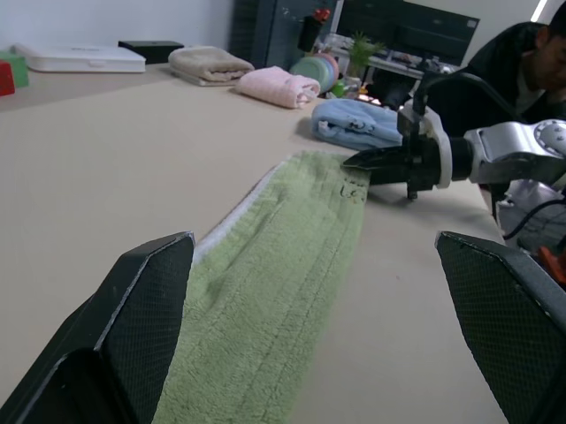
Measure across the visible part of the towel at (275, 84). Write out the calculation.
Actual size ≈ 15.3 cm
Edge pixels: (245, 75), (315, 98)
Apparent size = √((315 − 245)² + (98 − 75)²) = 74 px
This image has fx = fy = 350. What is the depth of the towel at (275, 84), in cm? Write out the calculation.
Distance = focal length × actual size ÷ apparent size = 350 × 15.3 ÷ 74 = 72.4 cm
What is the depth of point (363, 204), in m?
0.370
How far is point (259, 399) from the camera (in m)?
0.167
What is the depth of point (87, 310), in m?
0.061
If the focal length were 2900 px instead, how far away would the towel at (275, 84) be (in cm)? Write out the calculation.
Distance = focal length × actual size ÷ apparent size = 2900 × 15.3 ÷ 74 = 599.6 cm
